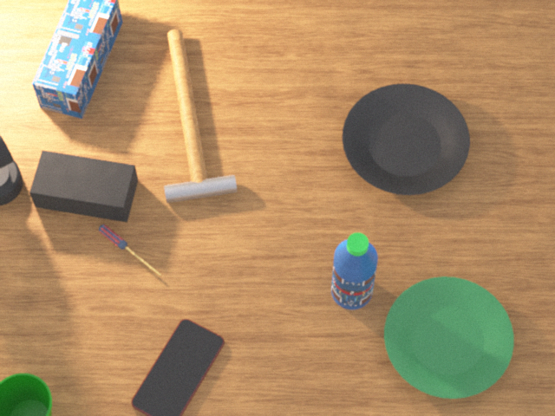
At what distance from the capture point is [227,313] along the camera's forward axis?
1.924 metres

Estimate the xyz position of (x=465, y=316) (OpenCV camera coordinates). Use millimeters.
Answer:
(278, 161, 1915)

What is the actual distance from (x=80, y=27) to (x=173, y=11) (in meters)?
0.179

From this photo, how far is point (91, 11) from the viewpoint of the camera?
2.071m

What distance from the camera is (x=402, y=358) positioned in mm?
1878

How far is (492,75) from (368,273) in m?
0.474

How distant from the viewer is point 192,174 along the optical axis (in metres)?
2.000

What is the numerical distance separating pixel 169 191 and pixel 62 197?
163mm

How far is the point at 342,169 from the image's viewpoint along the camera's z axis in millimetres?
2028

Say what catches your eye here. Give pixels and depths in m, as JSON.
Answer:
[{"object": "screwdriver", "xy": [121, 243], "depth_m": 1.959}, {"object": "phone", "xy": [178, 370], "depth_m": 1.876}]

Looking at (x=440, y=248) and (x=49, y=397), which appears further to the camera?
(x=440, y=248)

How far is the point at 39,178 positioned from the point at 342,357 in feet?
1.747

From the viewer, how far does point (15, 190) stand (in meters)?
1.988

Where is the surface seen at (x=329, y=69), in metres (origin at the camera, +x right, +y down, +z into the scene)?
(0.084, -0.226, 2.109)

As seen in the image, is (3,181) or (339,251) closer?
(339,251)

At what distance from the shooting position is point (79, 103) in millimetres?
2032

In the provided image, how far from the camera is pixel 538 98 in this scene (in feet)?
6.835
